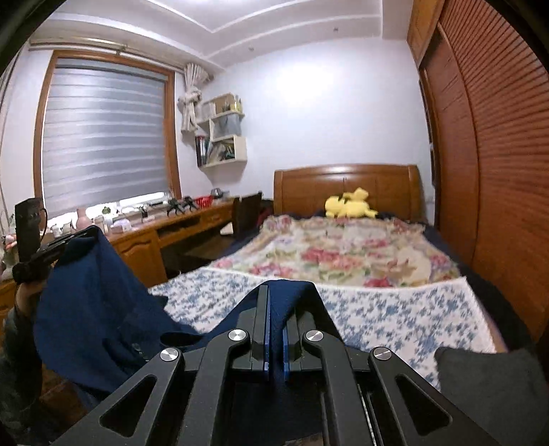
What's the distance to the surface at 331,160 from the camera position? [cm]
192.5
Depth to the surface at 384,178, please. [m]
1.726
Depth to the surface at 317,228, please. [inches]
70.2
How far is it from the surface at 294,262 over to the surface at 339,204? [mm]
961
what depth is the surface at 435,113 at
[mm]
1071
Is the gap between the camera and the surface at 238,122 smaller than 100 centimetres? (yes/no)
No
